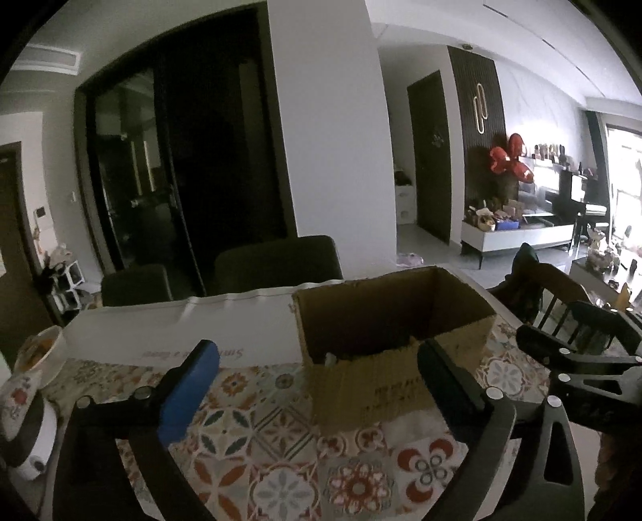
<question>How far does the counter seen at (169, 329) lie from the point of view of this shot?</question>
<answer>0.54 meters.</answer>
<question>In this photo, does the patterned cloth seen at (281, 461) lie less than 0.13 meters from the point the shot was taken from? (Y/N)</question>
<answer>N.</answer>
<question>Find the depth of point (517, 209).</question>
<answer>Around 1.88 meters.</answer>
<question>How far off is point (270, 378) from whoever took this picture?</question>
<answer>Looks like 0.39 meters.</answer>
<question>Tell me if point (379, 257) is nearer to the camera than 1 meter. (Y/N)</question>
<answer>N.</answer>
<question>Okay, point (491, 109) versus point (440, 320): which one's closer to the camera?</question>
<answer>That would be point (440, 320).</answer>
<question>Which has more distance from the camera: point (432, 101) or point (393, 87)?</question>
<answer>Point (393, 87), it's more distant.</answer>
